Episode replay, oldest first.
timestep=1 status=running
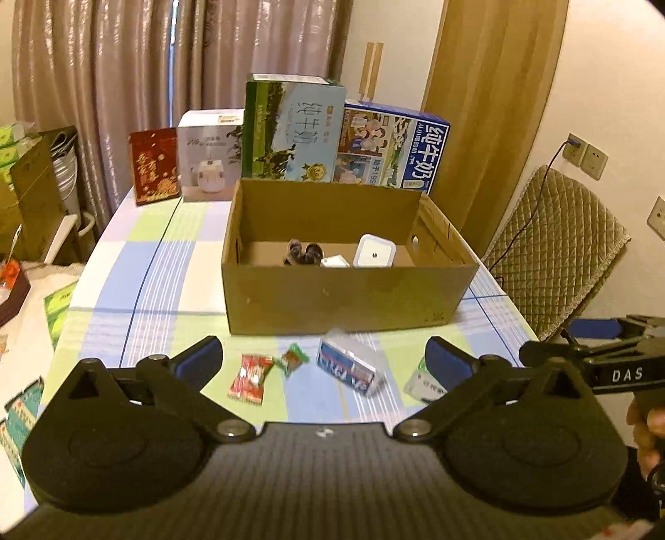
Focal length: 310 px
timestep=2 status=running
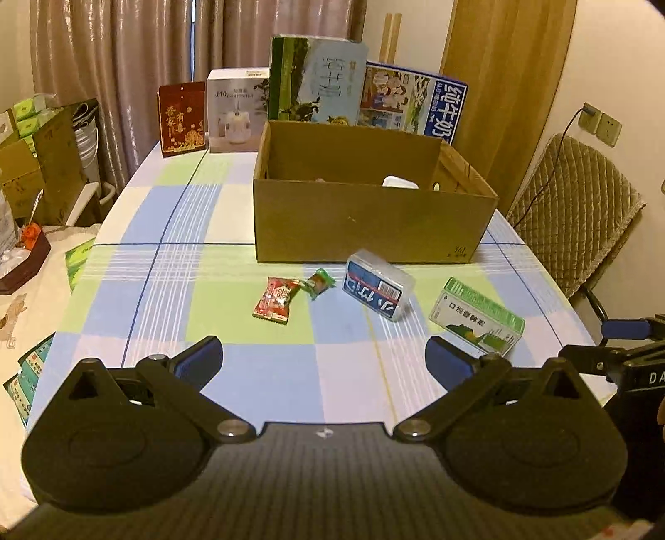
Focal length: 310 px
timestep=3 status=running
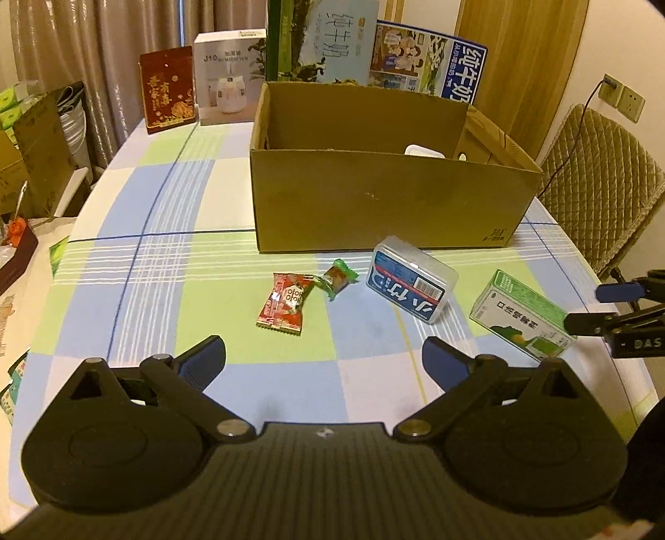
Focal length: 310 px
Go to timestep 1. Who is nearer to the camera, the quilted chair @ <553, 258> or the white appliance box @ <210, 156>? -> The white appliance box.
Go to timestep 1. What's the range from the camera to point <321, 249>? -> Around 0.529 m.
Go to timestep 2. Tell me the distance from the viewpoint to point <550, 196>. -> Around 0.829 m.
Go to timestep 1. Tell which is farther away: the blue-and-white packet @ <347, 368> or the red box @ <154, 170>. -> The red box.
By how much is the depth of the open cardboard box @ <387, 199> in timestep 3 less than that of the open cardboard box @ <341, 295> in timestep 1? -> 0.077 m.
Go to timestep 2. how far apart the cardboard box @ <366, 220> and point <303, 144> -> Around 0.225 m.
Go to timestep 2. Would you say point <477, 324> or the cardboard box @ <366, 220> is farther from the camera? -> The cardboard box @ <366, 220>.
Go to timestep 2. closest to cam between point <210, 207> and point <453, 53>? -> Point <210, 207>.
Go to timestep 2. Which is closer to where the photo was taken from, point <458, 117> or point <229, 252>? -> Point <229, 252>.
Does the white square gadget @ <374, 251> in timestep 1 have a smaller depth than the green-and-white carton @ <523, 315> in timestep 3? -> No.
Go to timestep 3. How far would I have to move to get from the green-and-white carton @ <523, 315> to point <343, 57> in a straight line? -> Around 0.538 m.
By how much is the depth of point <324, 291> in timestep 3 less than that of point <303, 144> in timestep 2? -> 0.203 m.
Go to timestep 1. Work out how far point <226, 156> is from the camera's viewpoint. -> Around 0.600 m.
